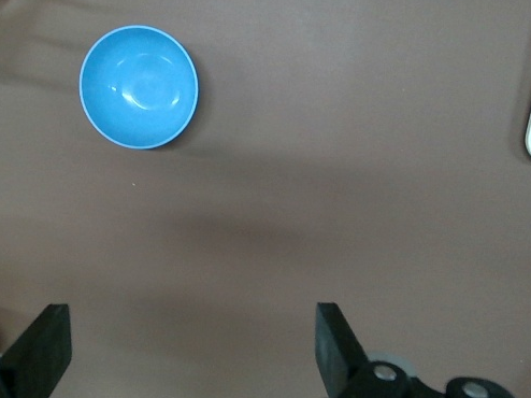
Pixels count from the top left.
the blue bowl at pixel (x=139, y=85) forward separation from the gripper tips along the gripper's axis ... 0.34m
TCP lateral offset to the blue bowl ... 0.09m to the left
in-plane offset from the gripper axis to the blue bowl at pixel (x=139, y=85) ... 0.09m to the left, 0.11m up
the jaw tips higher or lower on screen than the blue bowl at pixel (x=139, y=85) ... lower
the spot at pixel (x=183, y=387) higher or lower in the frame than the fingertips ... lower
